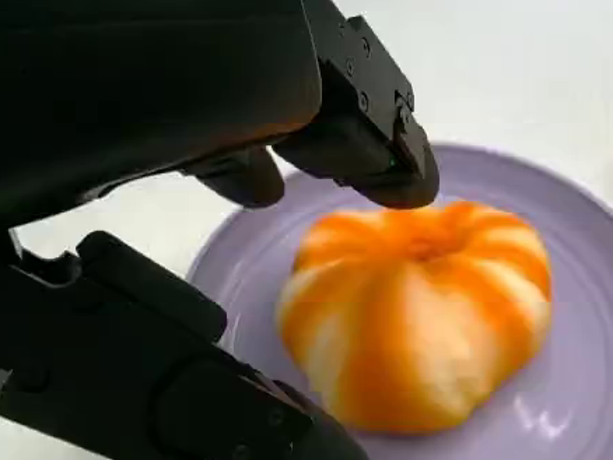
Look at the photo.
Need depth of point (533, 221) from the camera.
Estimated at 9.9 inches.
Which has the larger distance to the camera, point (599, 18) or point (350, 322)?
My answer is point (599, 18).
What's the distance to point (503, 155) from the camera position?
I'd say 10.2 inches.
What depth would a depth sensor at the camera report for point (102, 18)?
About 2.5 inches.
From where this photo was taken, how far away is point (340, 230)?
Roughly 9.1 inches from the viewpoint.
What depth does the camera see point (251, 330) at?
About 9.6 inches.
